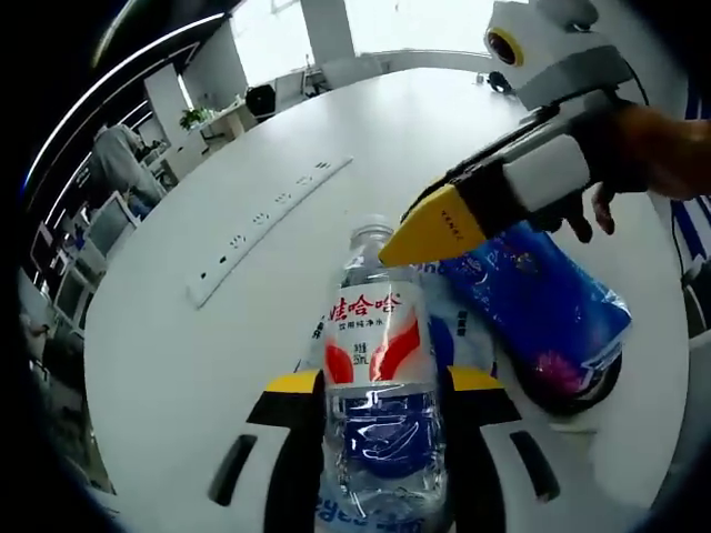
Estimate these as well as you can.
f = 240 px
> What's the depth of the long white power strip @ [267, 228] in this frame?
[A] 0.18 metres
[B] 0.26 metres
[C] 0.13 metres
B
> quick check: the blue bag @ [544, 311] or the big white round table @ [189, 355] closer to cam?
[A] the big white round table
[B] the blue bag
B
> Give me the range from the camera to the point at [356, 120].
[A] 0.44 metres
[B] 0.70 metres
A
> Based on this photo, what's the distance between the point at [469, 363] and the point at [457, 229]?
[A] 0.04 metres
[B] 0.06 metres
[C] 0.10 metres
C
